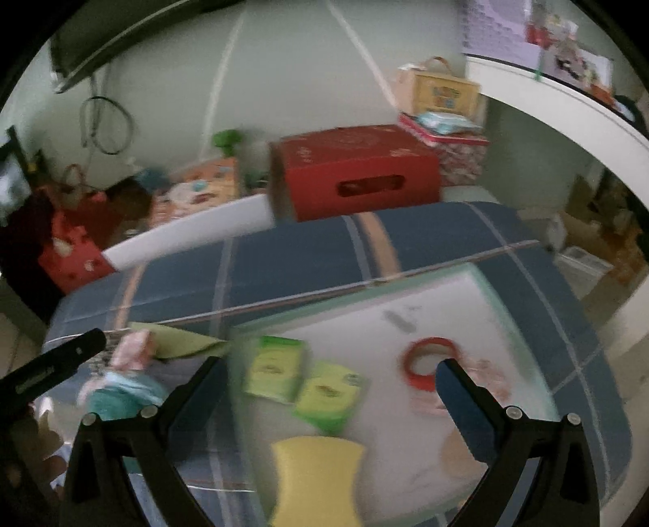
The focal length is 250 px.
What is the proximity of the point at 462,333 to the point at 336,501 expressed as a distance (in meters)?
0.213

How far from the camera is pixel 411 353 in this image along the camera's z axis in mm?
228

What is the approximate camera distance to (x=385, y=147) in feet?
1.567

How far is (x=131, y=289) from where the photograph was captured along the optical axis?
34.9 centimetres

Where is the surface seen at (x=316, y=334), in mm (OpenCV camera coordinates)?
(-13, 52, 267)

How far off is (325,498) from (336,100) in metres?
0.769

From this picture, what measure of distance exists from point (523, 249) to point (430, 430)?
1.031 feet

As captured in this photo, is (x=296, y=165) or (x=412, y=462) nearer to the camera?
(x=412, y=462)

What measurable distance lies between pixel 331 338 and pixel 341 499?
0.165 meters

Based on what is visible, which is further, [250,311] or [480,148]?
[480,148]

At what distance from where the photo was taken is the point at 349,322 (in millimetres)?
272

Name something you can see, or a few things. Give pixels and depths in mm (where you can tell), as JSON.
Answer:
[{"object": "white curved shelf", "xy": [568, 106]}, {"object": "white tray", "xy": [479, 292], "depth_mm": 265}, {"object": "red tape ring", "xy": [429, 363]}, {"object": "yellow sponge", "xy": [316, 465], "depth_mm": 162}, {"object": "red box", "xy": [357, 170], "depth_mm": 451}, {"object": "crumpled pink cloth", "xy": [491, 384]}]

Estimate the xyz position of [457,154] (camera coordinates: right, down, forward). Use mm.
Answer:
(322, -329, 500)

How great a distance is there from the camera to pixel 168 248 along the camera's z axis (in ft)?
1.371

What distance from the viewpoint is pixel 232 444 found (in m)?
0.201

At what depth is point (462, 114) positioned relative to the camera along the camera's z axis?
0.493 metres

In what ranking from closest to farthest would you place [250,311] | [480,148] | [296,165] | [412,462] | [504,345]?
[412,462], [504,345], [250,311], [296,165], [480,148]

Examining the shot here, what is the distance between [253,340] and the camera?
265 mm
